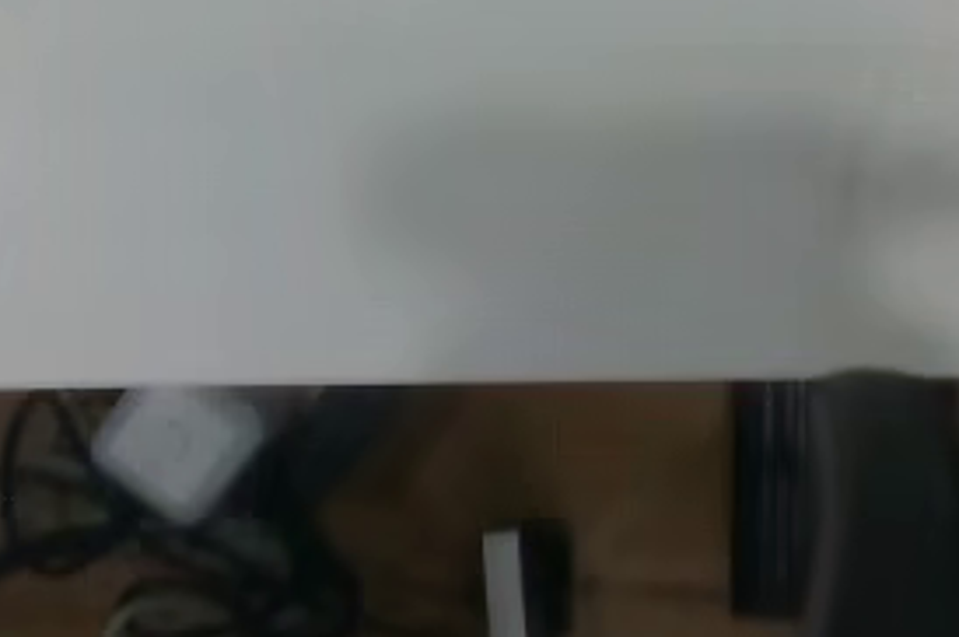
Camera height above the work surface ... 17.5 inches.
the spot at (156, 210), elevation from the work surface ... 0.0 inches.
